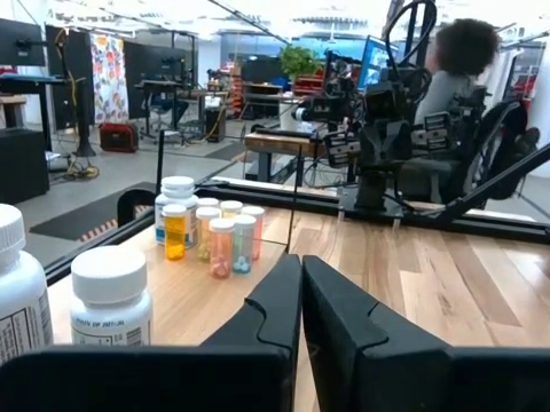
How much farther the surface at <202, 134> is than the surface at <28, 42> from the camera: 6 feet.
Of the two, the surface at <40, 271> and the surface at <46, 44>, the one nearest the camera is the surface at <40, 271>.
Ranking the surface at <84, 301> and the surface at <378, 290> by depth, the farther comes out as the surface at <378, 290>.
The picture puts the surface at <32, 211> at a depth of 10 feet.
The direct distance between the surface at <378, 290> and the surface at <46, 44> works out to 15 feet.
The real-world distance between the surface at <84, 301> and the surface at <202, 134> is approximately 18 feet.
